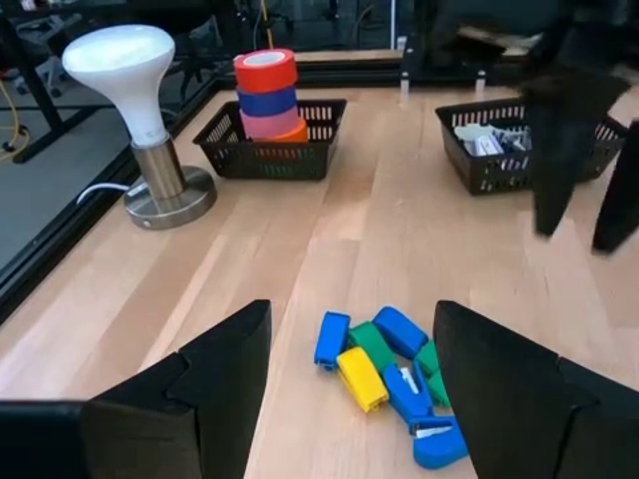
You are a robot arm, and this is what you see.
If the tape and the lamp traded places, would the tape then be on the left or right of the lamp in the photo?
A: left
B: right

A: left

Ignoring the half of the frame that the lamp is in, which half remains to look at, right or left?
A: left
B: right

B: right

